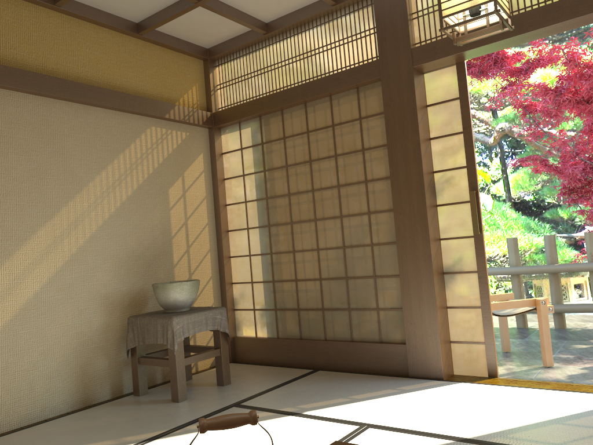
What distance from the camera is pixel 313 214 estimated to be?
14.2 ft

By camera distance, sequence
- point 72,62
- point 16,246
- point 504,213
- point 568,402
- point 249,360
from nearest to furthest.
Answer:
point 568,402 → point 16,246 → point 72,62 → point 249,360 → point 504,213

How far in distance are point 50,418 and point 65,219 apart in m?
1.36

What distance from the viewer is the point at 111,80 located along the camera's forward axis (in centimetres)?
413

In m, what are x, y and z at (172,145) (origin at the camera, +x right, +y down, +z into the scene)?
(-1.11, -0.68, 4.57)

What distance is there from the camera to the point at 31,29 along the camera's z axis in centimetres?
365

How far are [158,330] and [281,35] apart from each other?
8.88 ft

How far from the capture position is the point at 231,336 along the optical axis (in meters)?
4.81

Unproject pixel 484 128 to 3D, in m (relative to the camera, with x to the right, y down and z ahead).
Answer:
(3.40, -1.69, 9.26)

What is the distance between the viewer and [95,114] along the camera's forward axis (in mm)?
3988

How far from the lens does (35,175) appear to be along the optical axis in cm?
356

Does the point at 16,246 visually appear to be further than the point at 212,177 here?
No

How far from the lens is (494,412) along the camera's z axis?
2.82 metres

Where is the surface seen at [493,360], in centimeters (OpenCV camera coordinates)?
(136, 95, 356)

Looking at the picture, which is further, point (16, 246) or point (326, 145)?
point (326, 145)

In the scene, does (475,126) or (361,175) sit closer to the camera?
(361,175)

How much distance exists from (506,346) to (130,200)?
3566 millimetres

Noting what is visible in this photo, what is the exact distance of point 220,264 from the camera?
486 centimetres

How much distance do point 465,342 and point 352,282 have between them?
958mm

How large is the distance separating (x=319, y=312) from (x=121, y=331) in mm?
1584

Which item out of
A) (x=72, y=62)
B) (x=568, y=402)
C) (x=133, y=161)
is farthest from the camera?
(x=133, y=161)

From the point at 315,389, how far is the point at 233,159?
2.32 metres

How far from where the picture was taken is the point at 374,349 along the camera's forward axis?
394cm
